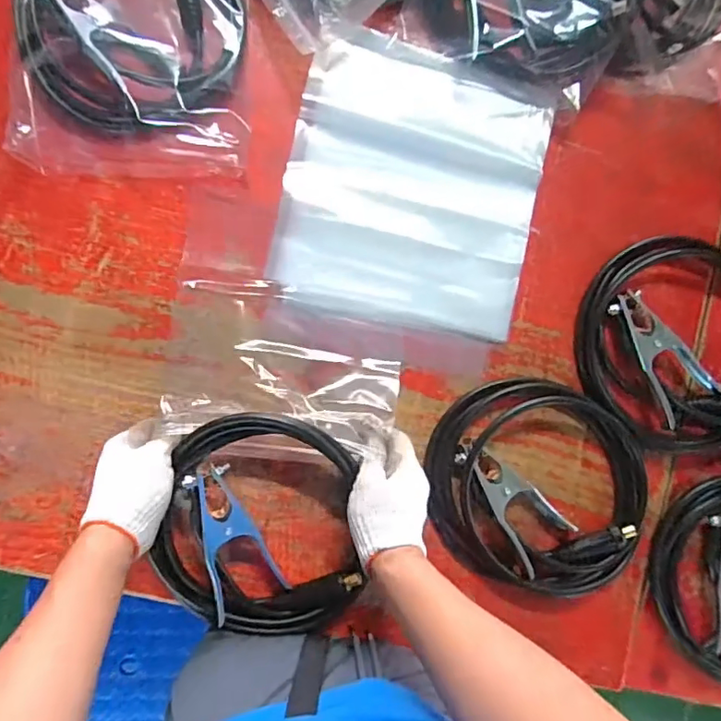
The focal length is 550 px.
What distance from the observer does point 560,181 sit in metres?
0.66

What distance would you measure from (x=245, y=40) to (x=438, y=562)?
2.035 ft

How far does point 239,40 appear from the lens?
59.7 cm

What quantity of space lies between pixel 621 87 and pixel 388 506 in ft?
1.85

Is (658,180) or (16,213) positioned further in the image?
(658,180)

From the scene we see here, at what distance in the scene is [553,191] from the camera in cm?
65.4

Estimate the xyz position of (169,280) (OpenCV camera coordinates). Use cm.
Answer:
(-20.6, -8.6, 59.2)

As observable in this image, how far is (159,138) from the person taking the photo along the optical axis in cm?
57.3

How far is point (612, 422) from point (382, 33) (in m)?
0.51

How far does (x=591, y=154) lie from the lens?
663mm

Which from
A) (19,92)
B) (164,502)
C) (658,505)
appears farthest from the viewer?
(658,505)

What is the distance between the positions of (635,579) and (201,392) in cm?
54.1

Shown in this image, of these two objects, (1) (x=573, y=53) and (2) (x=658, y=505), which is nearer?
(1) (x=573, y=53)

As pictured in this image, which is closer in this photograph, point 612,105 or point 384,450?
point 384,450

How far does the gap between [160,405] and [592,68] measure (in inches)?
23.42

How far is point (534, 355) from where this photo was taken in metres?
0.64

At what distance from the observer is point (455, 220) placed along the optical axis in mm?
619

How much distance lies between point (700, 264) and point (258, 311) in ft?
1.72

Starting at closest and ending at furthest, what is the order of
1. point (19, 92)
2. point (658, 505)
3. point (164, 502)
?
point (164, 502)
point (19, 92)
point (658, 505)

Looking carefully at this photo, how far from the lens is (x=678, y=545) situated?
64.8cm

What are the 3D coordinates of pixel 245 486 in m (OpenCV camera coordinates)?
(-0.124, 0.136, 0.589)

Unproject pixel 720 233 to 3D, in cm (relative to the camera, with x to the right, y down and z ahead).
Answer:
(44.0, -15.6, 67.3)

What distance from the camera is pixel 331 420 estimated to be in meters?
0.59
